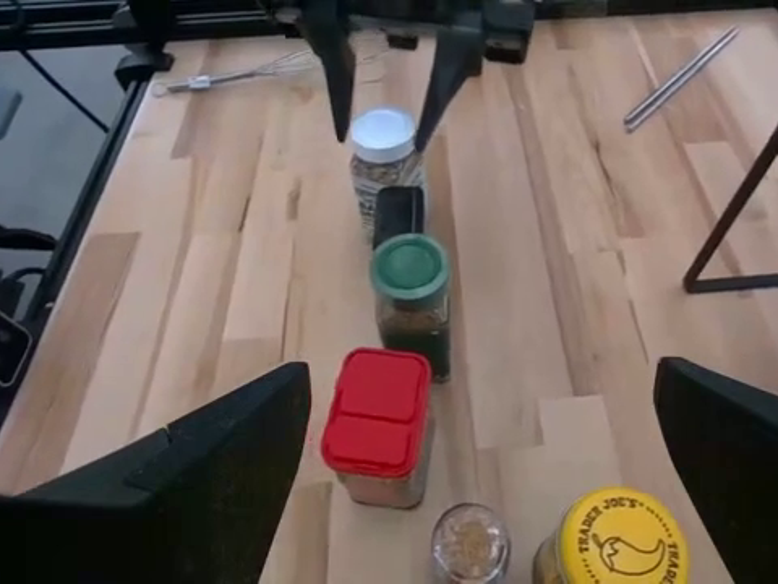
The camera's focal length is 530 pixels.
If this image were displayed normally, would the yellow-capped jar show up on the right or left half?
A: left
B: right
B
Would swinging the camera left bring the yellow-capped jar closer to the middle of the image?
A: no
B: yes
A
